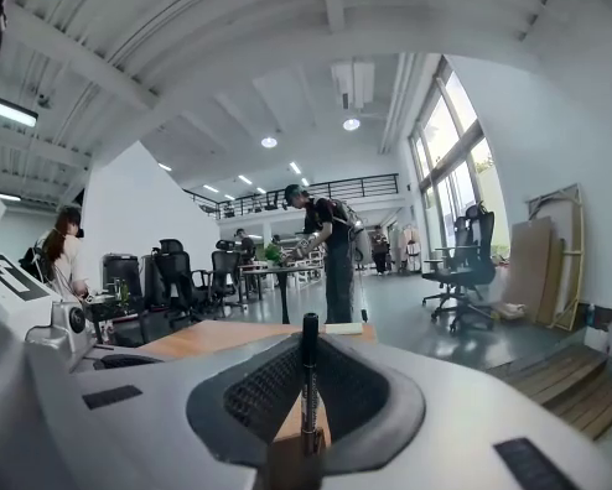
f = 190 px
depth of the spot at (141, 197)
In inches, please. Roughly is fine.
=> 114
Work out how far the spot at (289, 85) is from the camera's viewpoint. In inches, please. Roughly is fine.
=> 157
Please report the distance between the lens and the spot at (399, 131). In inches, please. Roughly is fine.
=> 191
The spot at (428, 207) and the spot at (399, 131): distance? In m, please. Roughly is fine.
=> 2.54
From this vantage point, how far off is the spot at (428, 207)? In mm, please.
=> 4464
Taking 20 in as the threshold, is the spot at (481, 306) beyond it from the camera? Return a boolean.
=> True
